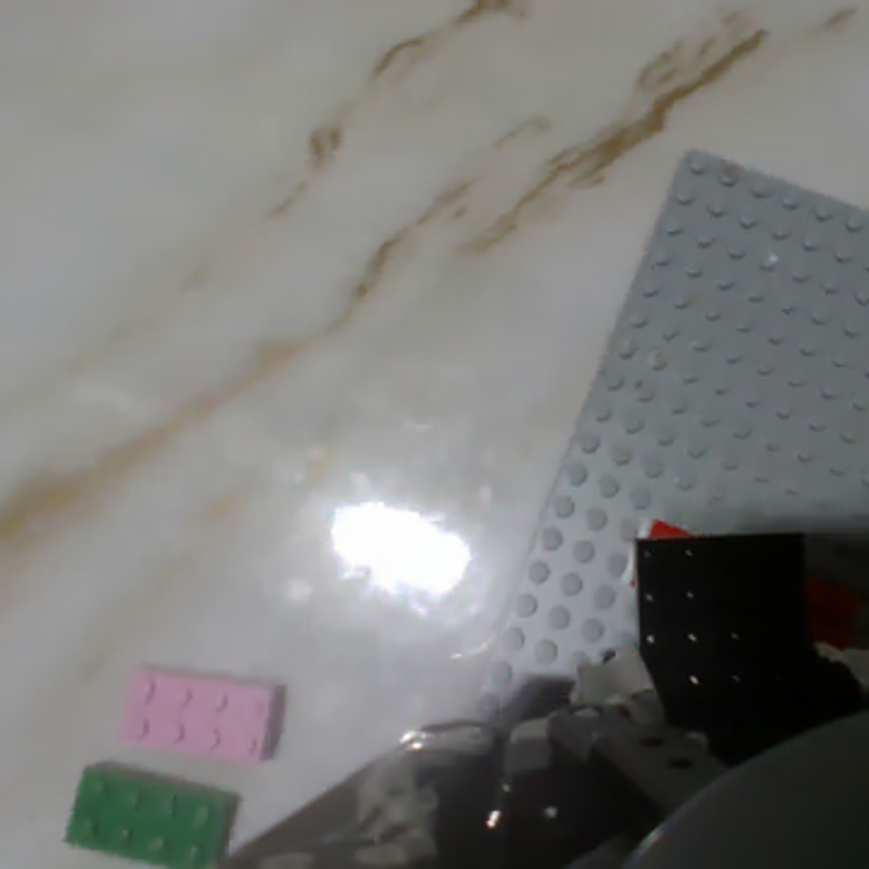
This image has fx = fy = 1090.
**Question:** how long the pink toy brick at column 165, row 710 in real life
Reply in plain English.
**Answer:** Based on the photo, the length of the pink toy brick at column 165, row 710 is estimated at 3cm.

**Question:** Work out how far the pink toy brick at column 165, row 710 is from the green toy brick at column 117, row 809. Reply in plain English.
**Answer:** The distance separating the pink toy brick at column 165, row 710 and the green toy brick at column 117, row 809 is roughly 2cm.

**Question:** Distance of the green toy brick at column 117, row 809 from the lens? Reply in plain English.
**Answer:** The camera sees the green toy brick at column 117, row 809 at a depth of 24cm.

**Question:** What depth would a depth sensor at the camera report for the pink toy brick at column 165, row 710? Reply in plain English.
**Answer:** The image puts the pink toy brick at column 165, row 710 at a depth of 24cm.

